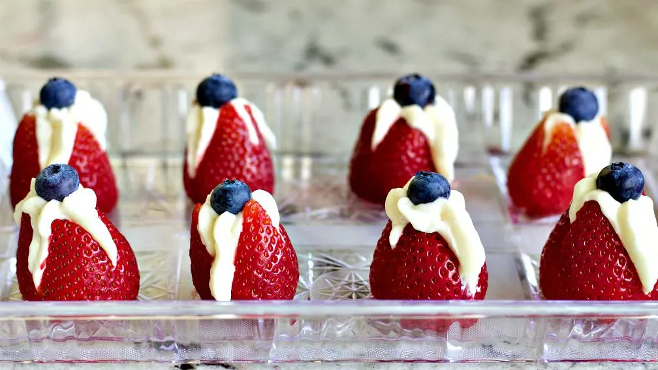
The stuffed strawberry at (70, 244) is at a depth of 48 centimetres.
The red strawberry at (78, 265) lies at roughly 48 centimetres from the camera.
The dark blue blueberry at (621, 181) appears at a camera distance of 48 centimetres.
Between the white cream filling at (440, 224) and the strawberry at (560, 155), the one that comes first in depth is the white cream filling.
Looking at the point at (530, 243) and the point at (32, 7), the camera sits closer to the point at (530, 243).
Measured in 3D, the distance from the stuffed strawberry at (70, 244) to the white cream filling at (440, 224) is 12 centimetres.
